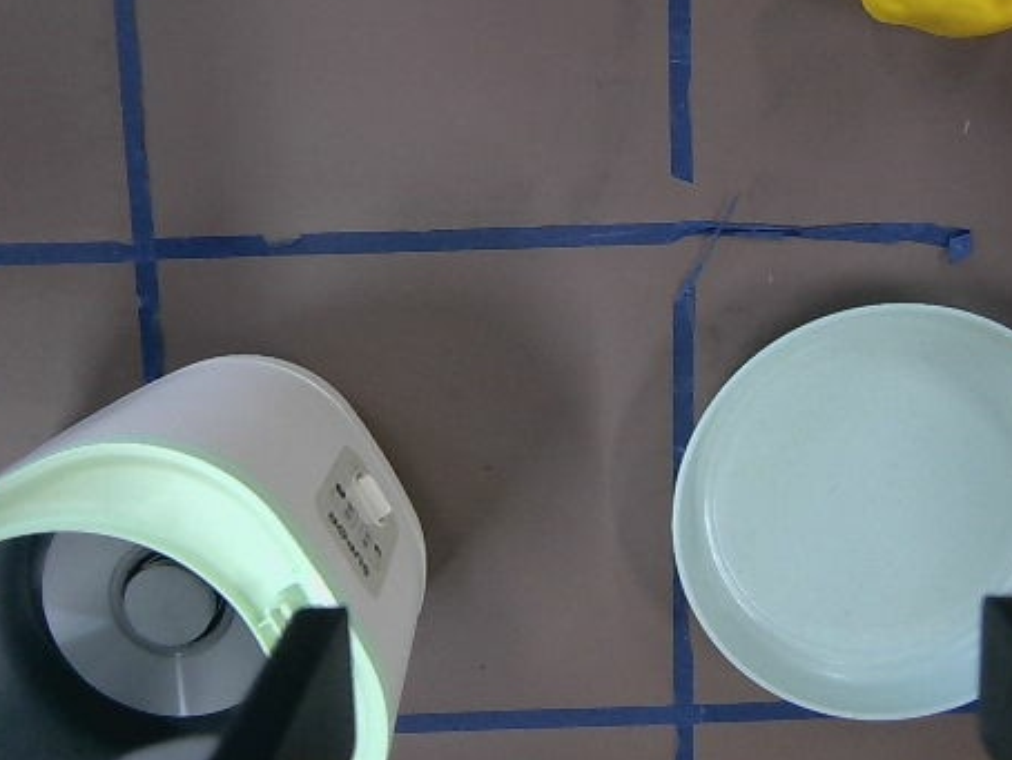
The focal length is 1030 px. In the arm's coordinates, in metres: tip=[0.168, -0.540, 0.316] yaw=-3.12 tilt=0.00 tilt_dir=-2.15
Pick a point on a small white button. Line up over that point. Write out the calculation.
Small white button: at (373, 500)
Spot straight below the gripper: (610, 313)
Gap right in the image ≈ -0.097 m
Gap up in the image ≈ -0.064 m
Image right, in the arm's axes = (cos(yaw), sin(yaw)) = (cos(-3.12), sin(-3.12)) = (-1.000, -0.022)
Image up, in the arm's axes = (-sin(yaw), cos(yaw)) = (0.022, -1.000)
Move = gap right × image right + gap up × image up = -0.097 × (-1.000, -0.022) + (-0.064) × (0.022, -1.000) = (0.096, 0.066) m
New position = tip + move = (0.168, -0.540) + (0.096, 0.066) = (0.264, -0.474) m
Distance to move = √(0.096² + 0.066²) = 0.116 m
Lined up before moving (within 0.02 m)? 0.116 ≥ 0.02, so no
